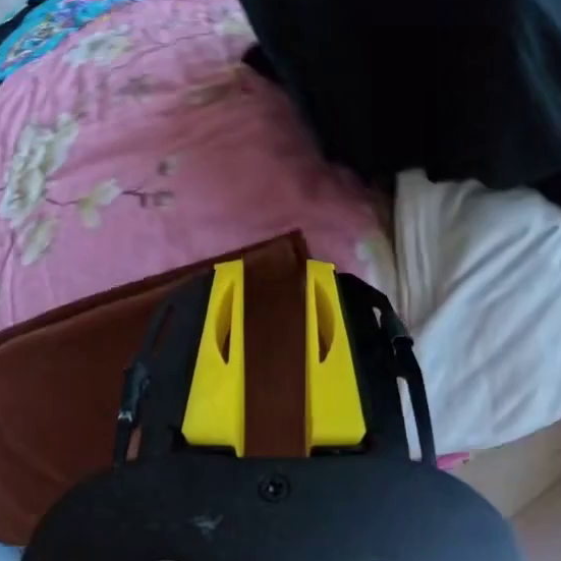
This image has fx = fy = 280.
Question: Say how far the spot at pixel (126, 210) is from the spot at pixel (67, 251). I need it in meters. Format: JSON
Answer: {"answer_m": 0.103}

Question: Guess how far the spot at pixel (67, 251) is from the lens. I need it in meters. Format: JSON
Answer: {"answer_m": 0.296}

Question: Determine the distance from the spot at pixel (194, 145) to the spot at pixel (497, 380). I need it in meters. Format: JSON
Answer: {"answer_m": 0.393}

